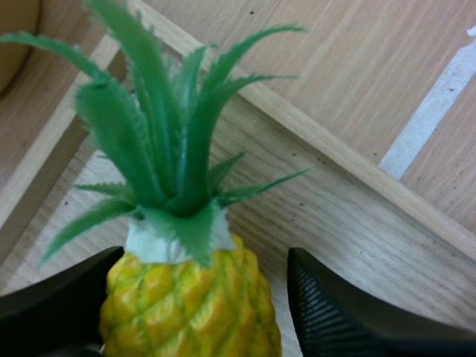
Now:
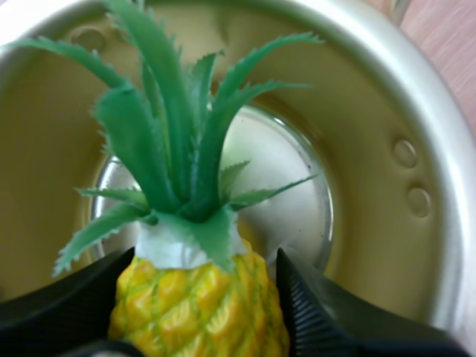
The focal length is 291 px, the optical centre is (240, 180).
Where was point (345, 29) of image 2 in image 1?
out of view
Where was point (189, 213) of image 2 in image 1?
moved
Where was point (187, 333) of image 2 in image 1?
moved
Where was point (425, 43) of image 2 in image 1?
out of view
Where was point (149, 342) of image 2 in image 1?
moved
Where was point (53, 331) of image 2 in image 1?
on the gripper
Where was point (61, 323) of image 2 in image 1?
on the gripper
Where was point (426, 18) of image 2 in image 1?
out of view
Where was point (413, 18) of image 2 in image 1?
out of view
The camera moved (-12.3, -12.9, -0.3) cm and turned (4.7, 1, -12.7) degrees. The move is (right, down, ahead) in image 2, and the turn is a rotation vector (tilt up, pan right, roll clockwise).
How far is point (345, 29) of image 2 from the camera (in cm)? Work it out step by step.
Same point in image 1: out of view, so can't triangulate
Depth by eye ≈ 7.5 cm
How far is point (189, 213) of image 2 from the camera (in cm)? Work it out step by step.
Same point in image 1: it moved, so can't triangulate
Depth by eye ≈ 9.2 cm
